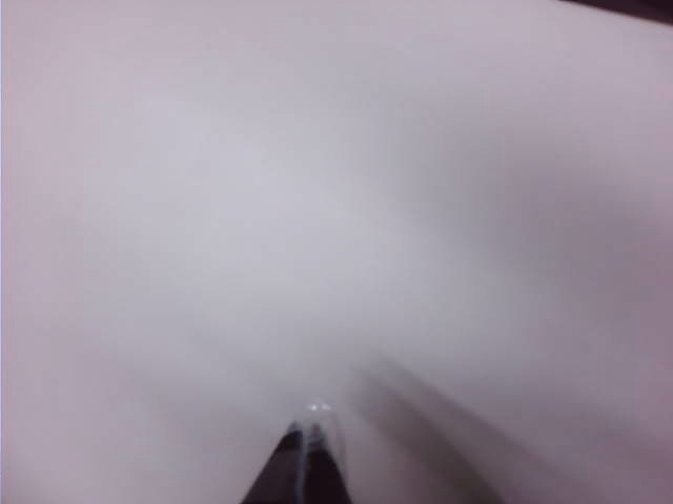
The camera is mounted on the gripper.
Work out how far the spot at (x=37, y=82) is from the spot at (x=230, y=427).
A: 6.5cm
B: 14.4cm
C: 9.7cm
B
Depth to the spot at (x=37, y=82), please.
A: 12.3cm
B: 17.7cm
B
which is nearer, the spot at (x=183, y=404) or the spot at (x=395, y=194)
A: the spot at (x=395, y=194)
B: the spot at (x=183, y=404)
A
Which is closer: the spot at (x=230, y=427), the spot at (x=588, y=50)?
A: the spot at (x=230, y=427)
B: the spot at (x=588, y=50)
B
Depth reading at the spot at (x=483, y=72)?
A: 23.6cm
B: 12.9cm
B
From the viewpoint of this shot, is the spot at (x=457, y=255) under 8.4cm away?
A: No
B: Yes
A
